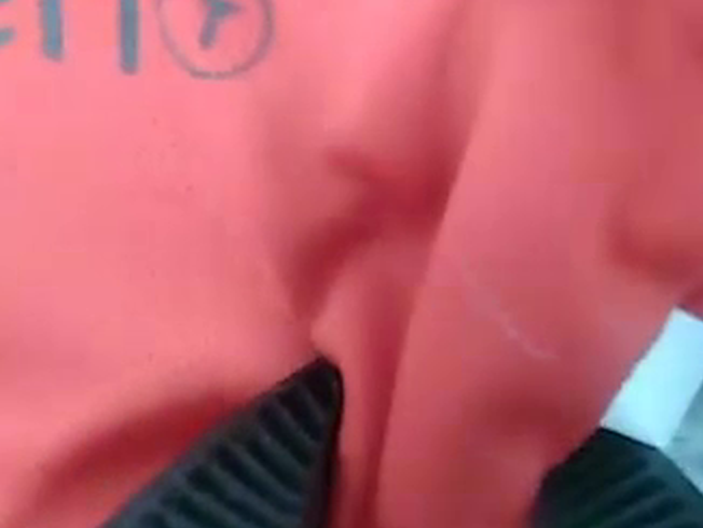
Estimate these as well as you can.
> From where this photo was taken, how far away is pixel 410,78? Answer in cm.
11.2
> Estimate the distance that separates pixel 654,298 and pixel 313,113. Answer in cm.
4.6
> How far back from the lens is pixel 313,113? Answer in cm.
11.8
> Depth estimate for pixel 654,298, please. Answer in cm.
10.3
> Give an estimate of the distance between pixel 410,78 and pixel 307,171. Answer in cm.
1.8
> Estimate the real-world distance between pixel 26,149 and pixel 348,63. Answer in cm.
4.3
